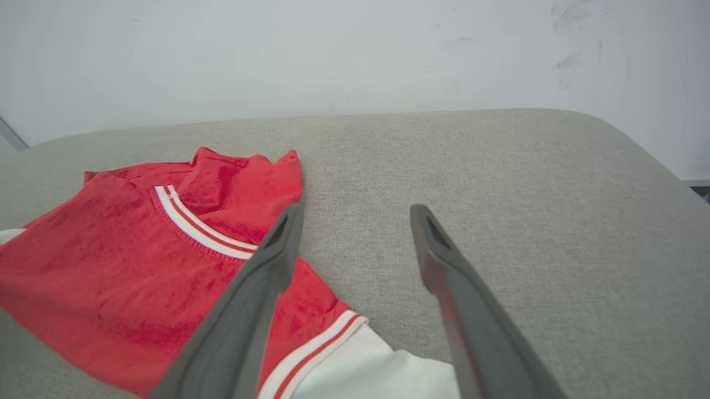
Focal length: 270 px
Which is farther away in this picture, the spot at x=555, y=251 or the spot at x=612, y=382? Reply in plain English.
Between the spot at x=555, y=251 and the spot at x=612, y=382, the one lying at greater depth is the spot at x=555, y=251.
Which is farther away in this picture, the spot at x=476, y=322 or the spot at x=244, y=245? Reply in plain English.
Between the spot at x=476, y=322 and the spot at x=244, y=245, the one lying at greater depth is the spot at x=244, y=245.
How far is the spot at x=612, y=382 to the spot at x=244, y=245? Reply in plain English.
In the real scene, the spot at x=612, y=382 and the spot at x=244, y=245 are separated by 27.1 cm, point to point.
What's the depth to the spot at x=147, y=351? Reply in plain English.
In this image, the depth of the spot at x=147, y=351 is roughly 18.8 cm.
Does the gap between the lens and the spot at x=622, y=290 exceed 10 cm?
Yes
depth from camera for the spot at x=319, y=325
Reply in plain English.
From where the picture was taken, the spot at x=319, y=325 is about 18.5 cm away.
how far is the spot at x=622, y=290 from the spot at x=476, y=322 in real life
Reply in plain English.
The actual distance between the spot at x=476, y=322 and the spot at x=622, y=290 is close to 21.5 cm.
